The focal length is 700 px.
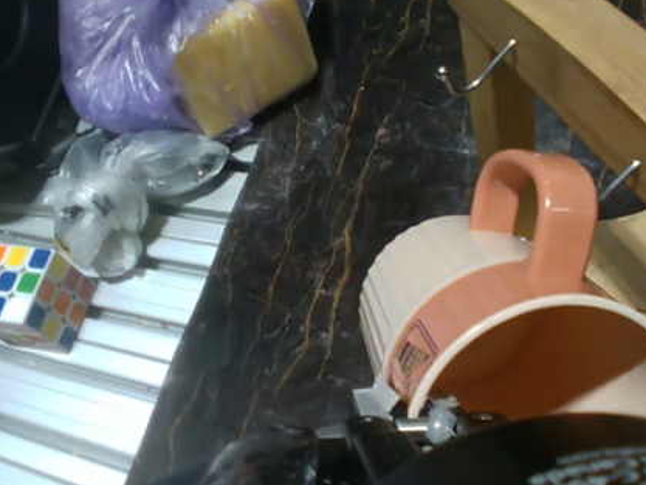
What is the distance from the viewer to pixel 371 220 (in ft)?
1.533

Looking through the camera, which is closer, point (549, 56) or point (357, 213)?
point (549, 56)

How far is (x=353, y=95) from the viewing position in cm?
52.3

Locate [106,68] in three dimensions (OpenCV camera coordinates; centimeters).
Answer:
(-15.3, -12.2, 48.9)

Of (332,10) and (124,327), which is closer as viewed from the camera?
(124,327)

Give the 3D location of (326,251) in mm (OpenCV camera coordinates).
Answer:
(2, 6, 465)

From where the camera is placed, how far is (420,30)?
53.5cm

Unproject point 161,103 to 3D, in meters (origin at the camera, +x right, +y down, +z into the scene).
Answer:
(-0.112, -0.097, 0.485)

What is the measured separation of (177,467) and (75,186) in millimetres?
201

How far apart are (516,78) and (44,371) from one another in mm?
370

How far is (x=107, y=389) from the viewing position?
46.1 cm

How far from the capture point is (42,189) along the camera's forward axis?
1.834ft

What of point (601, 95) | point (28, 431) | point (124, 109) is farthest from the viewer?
point (124, 109)

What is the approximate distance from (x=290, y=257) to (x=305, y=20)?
187 mm

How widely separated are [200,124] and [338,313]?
173mm

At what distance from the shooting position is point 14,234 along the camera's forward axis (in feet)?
1.796

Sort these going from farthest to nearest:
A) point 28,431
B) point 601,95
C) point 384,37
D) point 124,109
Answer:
point 384,37 > point 124,109 > point 28,431 > point 601,95

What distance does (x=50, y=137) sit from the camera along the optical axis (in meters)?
0.548

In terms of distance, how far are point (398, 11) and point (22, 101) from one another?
0.300 meters

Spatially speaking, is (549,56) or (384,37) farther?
(384,37)

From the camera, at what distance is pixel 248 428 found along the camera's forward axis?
420mm

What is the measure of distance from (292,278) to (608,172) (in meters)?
0.205

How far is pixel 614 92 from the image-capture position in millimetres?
200
